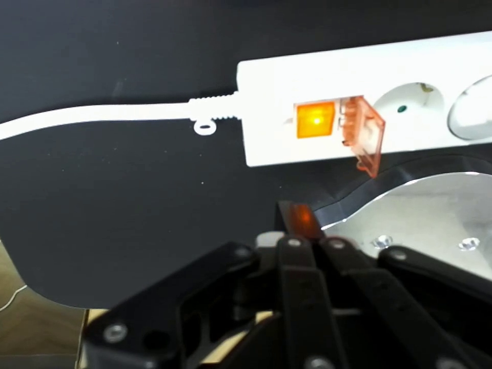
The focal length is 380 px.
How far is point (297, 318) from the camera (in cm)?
8.4
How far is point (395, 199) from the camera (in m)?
0.27
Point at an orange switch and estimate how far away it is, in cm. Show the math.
Position in the image: (315, 122)
Endpoints: (296, 122), (334, 118)
Size in the image = √((334 - 296)² + (122 - 118)²) = 38 px
Real size ≈ 2.0 cm
Depth = focal length · real size / size in the image = 380 · 2.0 / 38 = 20.0 cm
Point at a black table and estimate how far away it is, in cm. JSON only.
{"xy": [118, 205], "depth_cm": 29.2}
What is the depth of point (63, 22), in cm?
20.1
